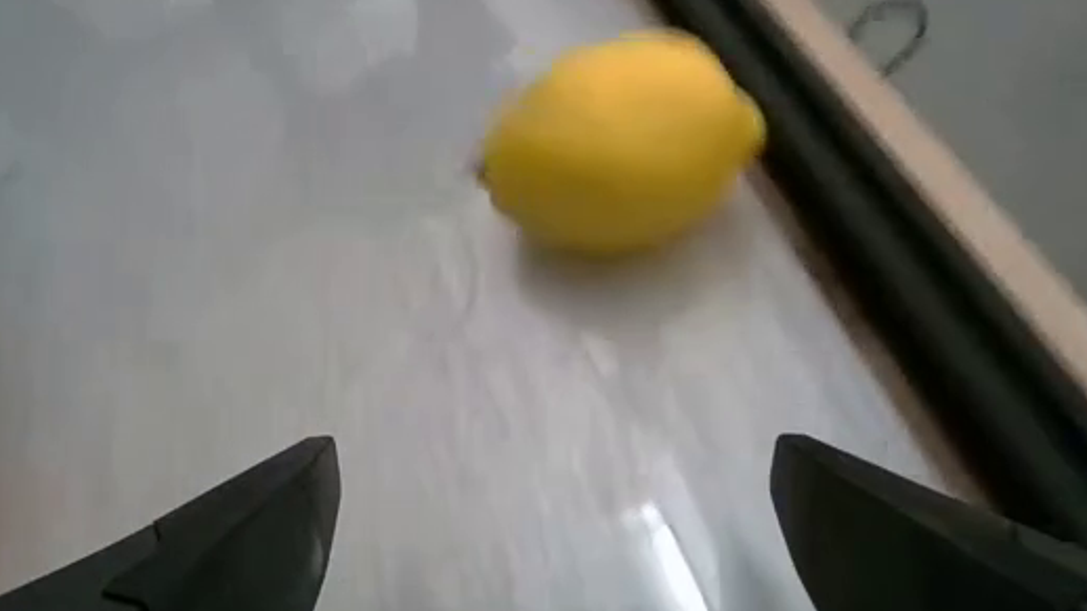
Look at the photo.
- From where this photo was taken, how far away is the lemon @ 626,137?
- ~16.2cm
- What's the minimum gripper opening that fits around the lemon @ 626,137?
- ~6.4cm
